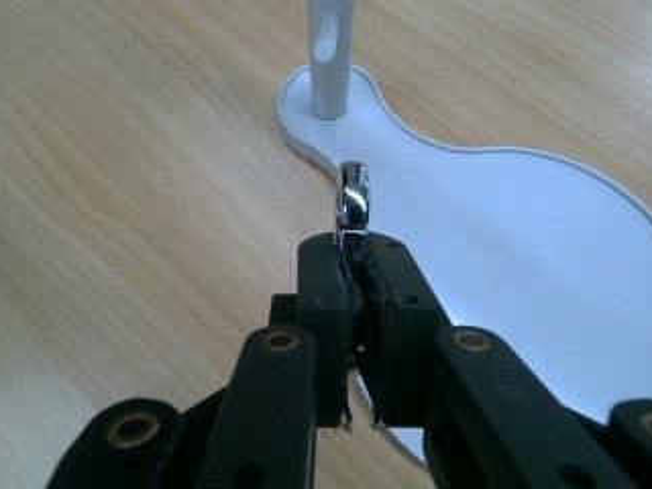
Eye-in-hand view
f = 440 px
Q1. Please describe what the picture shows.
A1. A black robotic gripper holds a small, shiny metallic object above a wood-grain surface, near a white curved base with an upright post and a short peg.

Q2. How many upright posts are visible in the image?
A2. One post.

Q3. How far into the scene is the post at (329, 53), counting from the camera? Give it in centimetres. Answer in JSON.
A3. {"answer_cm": 17.4}

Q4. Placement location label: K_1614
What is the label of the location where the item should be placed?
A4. The item should be placed at the location labelled K_1614.

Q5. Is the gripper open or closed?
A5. The gripper is closed, or very nearly so, with its jaws brought together.

